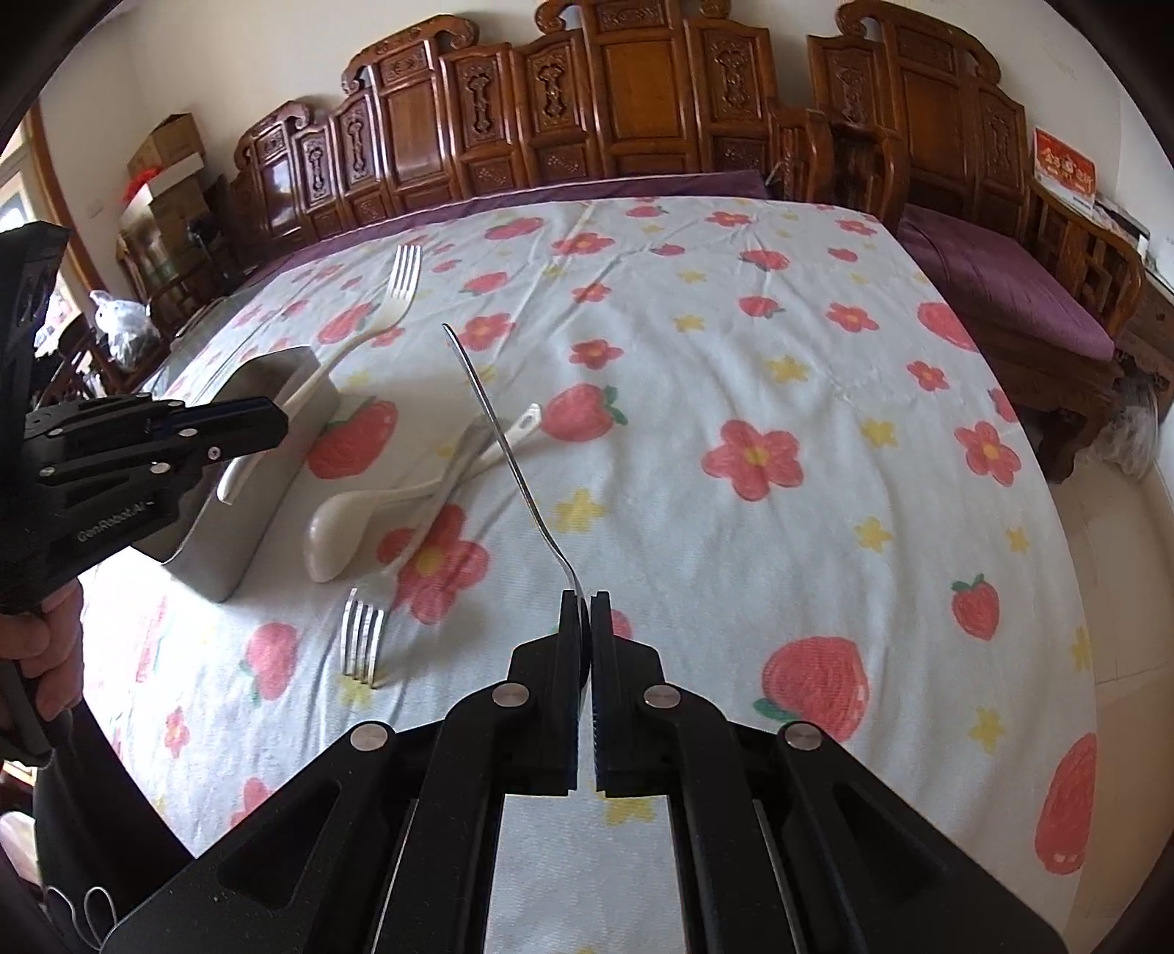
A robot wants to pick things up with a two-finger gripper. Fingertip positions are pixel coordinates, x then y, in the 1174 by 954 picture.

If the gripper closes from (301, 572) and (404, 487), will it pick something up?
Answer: No

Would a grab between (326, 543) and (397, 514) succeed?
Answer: No

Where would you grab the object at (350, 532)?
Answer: [[298, 548], [407, 513]]

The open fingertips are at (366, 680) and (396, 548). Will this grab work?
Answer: No

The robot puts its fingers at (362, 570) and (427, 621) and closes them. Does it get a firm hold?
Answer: Yes

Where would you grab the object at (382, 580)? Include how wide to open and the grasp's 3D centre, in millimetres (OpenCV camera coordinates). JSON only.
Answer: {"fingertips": [[337, 618], [425, 599]], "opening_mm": 55, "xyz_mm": [-104, 58, 207]}

